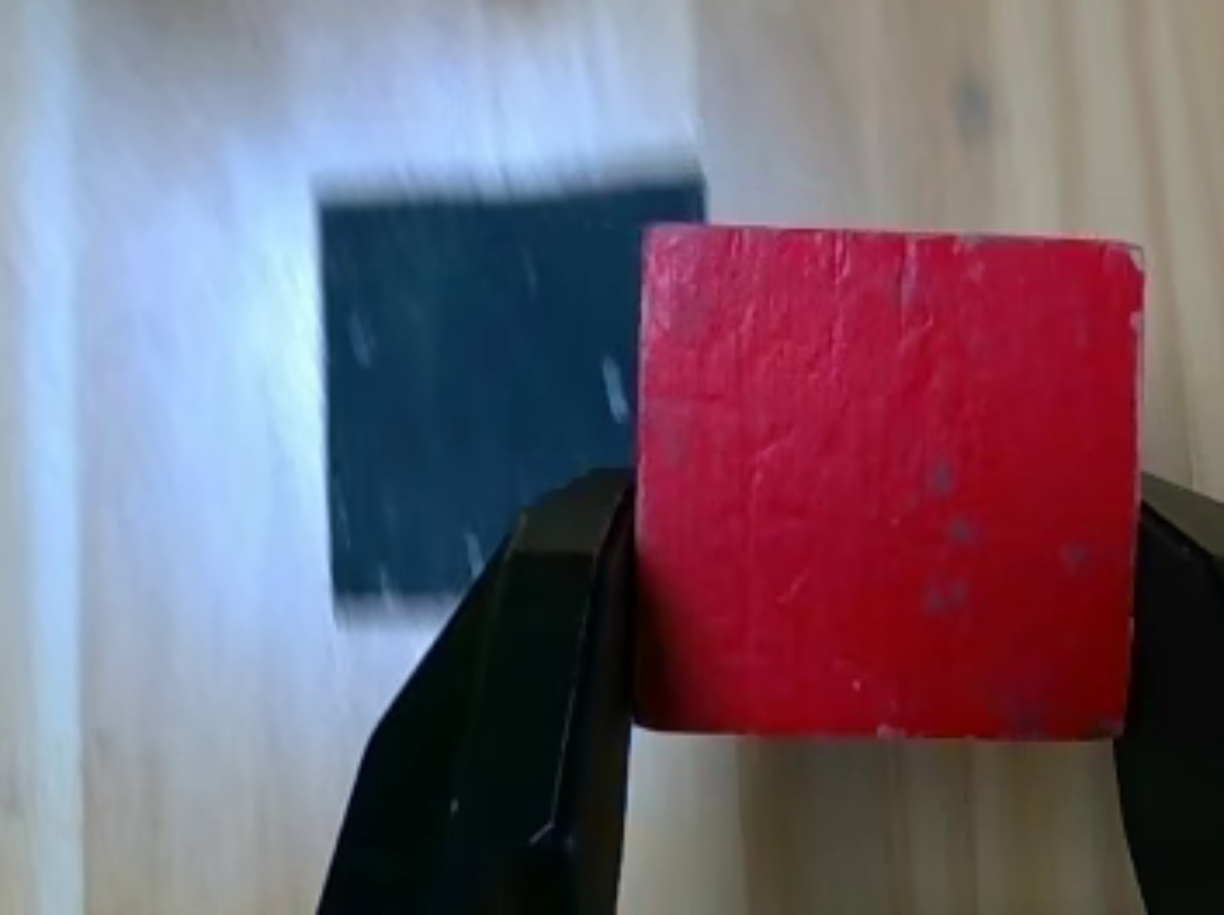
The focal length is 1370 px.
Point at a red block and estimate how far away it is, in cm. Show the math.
Position in the image: (889, 483)
Endpoints: (882, 735), (892, 233)
Size in pixels = sqrt((892 - 882)^2 + (735 - 233)^2) = 502 px
Physical size: about 4.2 cm
Depth = focal length * physical size / size in pixels = 1370 * 4.2 / 502 = 11.5 cm
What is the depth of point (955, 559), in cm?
11.3
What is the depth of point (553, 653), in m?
0.093
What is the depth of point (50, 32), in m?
0.178
